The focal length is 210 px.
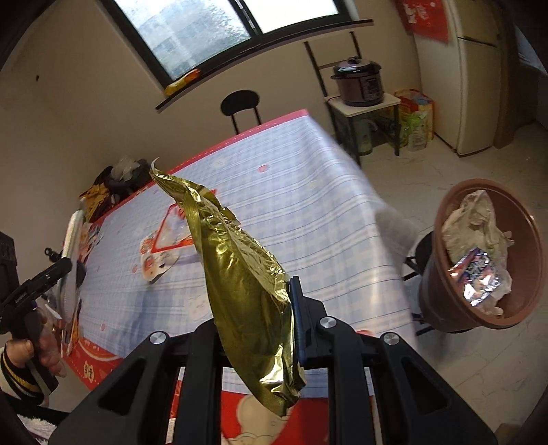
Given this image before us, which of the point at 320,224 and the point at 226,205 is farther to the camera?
the point at 226,205

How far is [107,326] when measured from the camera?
15.17 inches

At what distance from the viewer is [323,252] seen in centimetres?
26.4

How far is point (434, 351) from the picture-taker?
57.2 centimetres

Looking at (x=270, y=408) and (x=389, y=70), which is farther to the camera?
(x=389, y=70)

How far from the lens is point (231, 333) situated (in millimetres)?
64

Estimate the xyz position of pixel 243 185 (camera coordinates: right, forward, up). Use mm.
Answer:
(-64, 441, 89)

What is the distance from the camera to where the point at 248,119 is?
1319 millimetres

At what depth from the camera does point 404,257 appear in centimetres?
26.1

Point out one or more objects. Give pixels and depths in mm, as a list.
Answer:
- brown trash bin (439, 302): 247 mm
- red-edged plastic tray (167, 237): 387 mm
- crumpled gold foil wrapper (239, 267): 71 mm
- dark stool (423, 253): 417 mm

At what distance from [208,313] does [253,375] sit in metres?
0.261

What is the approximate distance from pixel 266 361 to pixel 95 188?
1.665m

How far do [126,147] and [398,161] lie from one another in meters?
2.003

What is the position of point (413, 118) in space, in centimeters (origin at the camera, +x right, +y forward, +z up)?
(92.6, 102.1, 71.9)

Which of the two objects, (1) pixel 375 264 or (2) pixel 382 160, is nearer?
(1) pixel 375 264

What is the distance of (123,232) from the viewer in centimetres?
61.8

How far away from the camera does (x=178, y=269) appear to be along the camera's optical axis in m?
0.380

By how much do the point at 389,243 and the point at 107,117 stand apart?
1.807m
